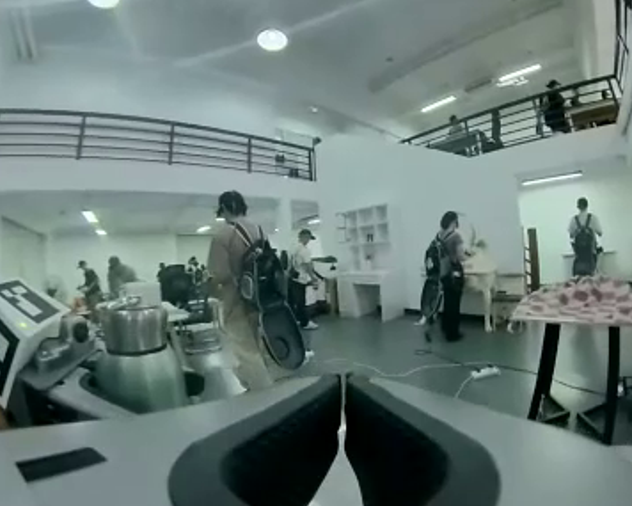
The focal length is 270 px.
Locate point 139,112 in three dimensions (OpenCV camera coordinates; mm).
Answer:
(-3275, -2505, 4163)

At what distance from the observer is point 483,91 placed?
668.5 centimetres

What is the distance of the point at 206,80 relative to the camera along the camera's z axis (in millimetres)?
4986

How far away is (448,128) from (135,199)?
6785 millimetres

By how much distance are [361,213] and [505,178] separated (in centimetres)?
254.4

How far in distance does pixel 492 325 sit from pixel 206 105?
6.390 meters

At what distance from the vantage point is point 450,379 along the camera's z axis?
2.063 m

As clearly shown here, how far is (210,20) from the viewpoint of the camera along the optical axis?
12.869ft

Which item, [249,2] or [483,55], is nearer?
[249,2]

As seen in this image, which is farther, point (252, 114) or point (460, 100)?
point (460, 100)

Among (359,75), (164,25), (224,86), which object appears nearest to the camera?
(164,25)

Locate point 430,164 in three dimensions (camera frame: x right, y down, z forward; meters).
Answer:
(1.823, -1.430, 3.936)

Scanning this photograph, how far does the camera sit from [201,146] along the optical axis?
493.5 centimetres

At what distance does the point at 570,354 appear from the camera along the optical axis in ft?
6.276

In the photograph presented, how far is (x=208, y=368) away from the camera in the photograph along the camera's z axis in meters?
2.843

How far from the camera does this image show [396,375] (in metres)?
2.321

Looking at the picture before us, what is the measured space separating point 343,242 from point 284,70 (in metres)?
4.578

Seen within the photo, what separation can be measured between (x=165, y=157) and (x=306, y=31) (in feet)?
13.005

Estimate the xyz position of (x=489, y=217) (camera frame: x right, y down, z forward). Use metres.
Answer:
(2.441, -0.496, 3.324)

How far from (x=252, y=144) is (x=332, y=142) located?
1.751 metres

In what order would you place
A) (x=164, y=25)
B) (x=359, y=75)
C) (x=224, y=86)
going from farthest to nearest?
(x=359, y=75) > (x=224, y=86) > (x=164, y=25)

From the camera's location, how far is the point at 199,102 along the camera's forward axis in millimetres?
4903

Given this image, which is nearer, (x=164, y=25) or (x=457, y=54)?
(x=164, y=25)
